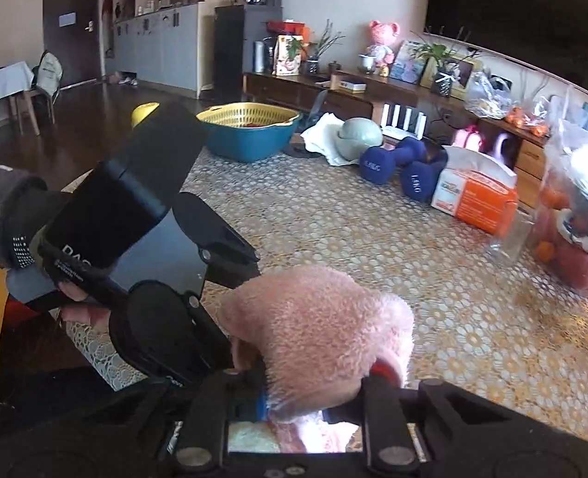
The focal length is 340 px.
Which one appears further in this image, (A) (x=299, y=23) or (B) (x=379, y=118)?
(A) (x=299, y=23)

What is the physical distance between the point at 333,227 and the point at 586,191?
35.3 cm

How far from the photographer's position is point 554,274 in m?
0.410

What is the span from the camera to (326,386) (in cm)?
8.7

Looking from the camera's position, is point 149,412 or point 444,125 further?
point 444,125

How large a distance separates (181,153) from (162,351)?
0.091 meters

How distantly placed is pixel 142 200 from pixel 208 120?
0.574 m

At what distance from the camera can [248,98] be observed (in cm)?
254.2

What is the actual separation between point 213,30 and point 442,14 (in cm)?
205.2

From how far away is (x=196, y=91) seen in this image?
2.993 meters

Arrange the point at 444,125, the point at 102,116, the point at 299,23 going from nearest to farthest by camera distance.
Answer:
the point at 444,125 < the point at 299,23 < the point at 102,116

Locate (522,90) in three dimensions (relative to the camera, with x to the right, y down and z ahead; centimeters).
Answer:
(121.8, -84.4, 143.6)

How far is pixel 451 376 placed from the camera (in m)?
0.268

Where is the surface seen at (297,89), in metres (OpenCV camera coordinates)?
(0.023, -1.000, 2.155)

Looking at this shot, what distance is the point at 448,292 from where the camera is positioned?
1.193 feet

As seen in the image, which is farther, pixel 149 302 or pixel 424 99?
pixel 424 99

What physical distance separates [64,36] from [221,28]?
10.968 feet

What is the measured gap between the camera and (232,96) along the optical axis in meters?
2.655

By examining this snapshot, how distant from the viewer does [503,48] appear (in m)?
1.369

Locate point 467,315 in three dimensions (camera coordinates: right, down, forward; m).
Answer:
(0.188, 0.079, 0.334)

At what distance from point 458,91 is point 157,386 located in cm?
202.1

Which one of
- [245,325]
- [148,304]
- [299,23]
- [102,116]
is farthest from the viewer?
[102,116]

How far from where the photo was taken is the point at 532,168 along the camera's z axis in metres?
1.290
